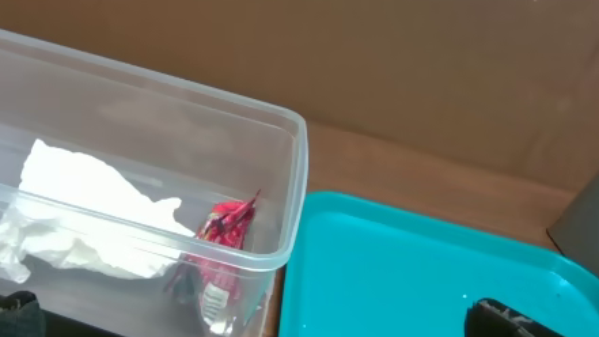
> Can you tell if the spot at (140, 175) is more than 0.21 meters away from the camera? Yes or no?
yes
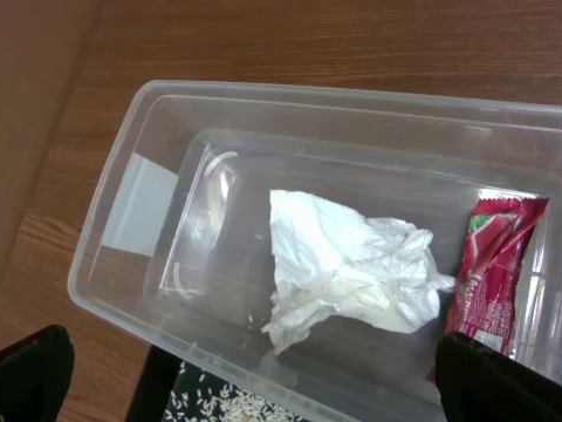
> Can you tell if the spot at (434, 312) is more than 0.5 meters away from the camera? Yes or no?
no
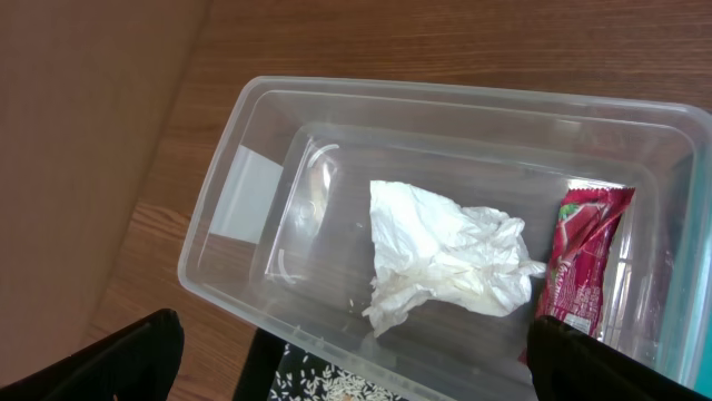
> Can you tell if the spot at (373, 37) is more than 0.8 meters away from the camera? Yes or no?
no
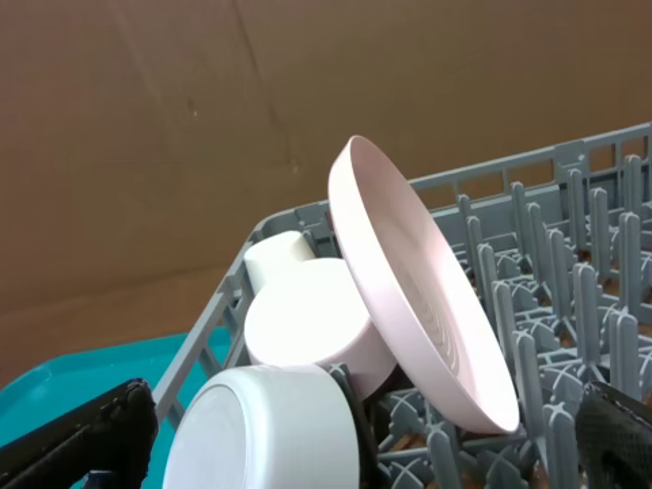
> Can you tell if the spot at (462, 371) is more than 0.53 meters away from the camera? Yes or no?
no
